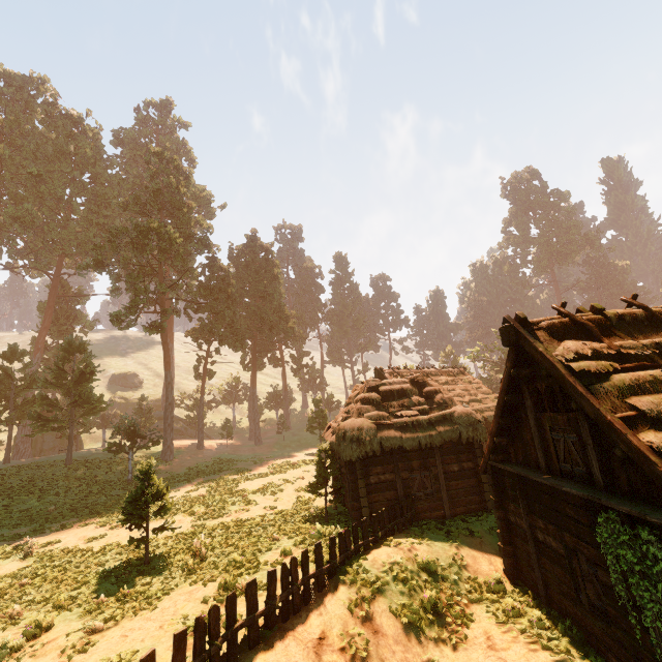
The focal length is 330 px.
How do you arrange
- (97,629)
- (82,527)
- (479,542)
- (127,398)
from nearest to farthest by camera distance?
(97,629) < (479,542) < (82,527) < (127,398)

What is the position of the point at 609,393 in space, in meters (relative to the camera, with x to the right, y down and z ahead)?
(5.61, 1.26, 6.66)

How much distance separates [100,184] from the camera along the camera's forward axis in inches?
1917

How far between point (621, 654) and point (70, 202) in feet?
196

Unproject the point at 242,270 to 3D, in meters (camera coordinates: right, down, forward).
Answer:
(-12.82, -8.77, 48.00)

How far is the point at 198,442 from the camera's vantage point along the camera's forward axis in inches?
1522

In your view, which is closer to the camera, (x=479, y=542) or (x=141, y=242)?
(x=479, y=542)

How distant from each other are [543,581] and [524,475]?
9.96 feet

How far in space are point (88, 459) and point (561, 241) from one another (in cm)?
8690

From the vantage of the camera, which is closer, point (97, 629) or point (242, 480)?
point (97, 629)

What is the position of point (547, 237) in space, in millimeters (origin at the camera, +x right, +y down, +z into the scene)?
(44682, -19302, 68250)

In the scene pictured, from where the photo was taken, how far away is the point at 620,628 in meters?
6.82

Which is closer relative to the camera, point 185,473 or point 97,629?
point 97,629

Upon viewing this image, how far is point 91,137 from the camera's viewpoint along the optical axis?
48.7 metres

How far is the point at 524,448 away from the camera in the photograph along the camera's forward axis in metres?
10.3

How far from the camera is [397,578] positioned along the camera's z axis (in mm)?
9703

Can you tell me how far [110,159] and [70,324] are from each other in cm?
2542

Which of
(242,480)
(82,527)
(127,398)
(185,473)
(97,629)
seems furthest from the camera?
(127,398)

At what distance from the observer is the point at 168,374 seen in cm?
3478

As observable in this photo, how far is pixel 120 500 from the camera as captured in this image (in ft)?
76.4

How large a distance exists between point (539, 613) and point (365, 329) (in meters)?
62.8

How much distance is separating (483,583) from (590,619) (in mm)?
3385

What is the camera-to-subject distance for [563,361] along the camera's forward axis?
7477 millimetres
